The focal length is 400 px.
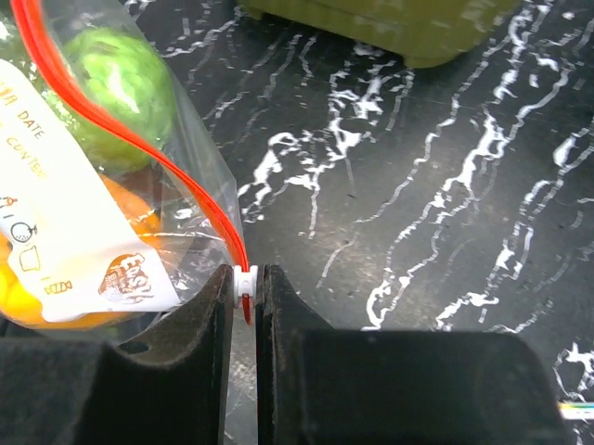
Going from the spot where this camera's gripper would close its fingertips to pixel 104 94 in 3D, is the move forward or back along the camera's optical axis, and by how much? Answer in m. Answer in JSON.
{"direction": "forward", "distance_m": 0.025}

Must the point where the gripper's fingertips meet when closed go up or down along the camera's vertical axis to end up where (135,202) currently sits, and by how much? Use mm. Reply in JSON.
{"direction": "up", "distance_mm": 27}

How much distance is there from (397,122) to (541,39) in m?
0.144

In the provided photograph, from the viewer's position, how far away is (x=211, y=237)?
0.160m

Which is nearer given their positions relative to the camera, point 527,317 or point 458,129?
point 527,317

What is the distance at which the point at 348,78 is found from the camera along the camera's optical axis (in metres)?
0.344

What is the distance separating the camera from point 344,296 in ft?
1.032

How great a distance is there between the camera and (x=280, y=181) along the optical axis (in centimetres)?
32.9

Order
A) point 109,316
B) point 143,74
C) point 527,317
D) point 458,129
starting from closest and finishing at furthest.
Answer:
point 109,316
point 143,74
point 527,317
point 458,129

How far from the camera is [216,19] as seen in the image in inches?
13.86

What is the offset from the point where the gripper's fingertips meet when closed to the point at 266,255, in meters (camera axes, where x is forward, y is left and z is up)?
(0.171, 0.006, -0.007)

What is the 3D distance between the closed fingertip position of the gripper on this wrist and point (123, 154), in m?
0.077

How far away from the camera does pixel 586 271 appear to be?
1.052 ft

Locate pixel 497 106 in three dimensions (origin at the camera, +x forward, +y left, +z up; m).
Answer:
(0.342, -0.165, 0.096)

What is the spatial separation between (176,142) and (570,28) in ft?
1.157

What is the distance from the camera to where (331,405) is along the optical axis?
31 millimetres

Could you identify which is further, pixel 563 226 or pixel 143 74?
pixel 563 226

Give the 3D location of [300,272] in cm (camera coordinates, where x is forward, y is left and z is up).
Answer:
(31.7, -0.2, -3.9)

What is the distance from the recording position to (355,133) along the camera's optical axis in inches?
13.24

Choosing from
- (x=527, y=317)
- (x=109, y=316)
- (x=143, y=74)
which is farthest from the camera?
(x=527, y=317)

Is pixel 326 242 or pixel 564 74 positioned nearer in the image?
pixel 326 242

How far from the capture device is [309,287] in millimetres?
315

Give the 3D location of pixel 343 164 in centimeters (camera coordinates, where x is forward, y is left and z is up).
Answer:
(33.2, -3.8, 4.7)

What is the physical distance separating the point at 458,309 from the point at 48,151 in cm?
29.0

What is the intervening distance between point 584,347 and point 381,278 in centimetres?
15.6

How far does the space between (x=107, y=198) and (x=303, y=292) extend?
19.0cm

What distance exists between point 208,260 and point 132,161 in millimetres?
57
